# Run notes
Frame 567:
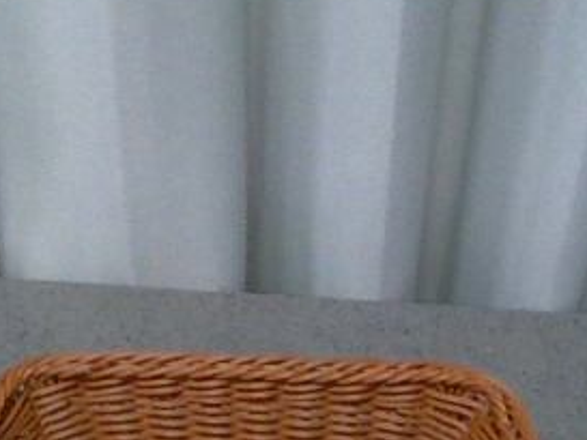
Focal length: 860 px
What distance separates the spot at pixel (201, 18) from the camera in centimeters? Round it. 48 centimetres.
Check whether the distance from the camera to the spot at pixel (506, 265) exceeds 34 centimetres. yes
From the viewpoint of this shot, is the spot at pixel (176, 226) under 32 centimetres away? no
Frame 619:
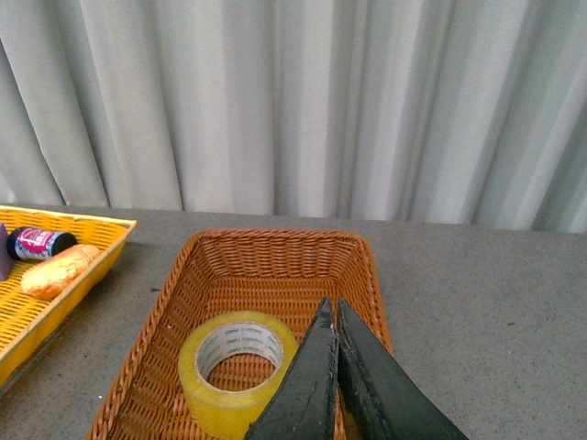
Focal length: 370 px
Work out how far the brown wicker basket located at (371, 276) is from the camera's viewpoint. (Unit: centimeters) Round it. 43 centimetres.
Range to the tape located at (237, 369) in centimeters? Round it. Estimated at 38 centimetres.
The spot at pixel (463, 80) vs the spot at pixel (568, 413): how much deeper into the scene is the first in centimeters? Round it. It's 20 centimetres deeper.
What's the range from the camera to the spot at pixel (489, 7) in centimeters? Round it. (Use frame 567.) Around 51 centimetres.
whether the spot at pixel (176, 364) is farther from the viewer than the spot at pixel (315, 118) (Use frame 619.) no
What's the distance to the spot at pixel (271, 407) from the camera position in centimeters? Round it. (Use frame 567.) About 39 centimetres.
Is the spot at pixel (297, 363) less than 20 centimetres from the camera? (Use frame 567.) no
